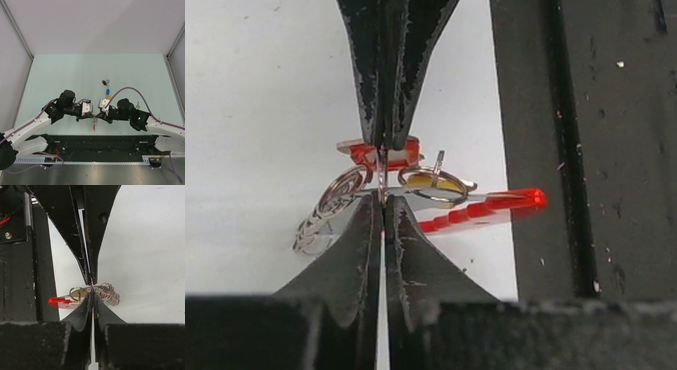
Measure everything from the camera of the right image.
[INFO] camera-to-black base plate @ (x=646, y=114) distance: 303 mm
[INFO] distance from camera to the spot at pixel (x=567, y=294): 295 mm
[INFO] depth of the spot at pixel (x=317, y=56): 306 mm
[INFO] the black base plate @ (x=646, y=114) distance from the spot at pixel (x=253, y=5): 249 mm
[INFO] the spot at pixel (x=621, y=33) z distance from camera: 311 mm
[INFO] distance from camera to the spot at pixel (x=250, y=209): 291 mm
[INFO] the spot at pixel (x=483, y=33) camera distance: 313 mm
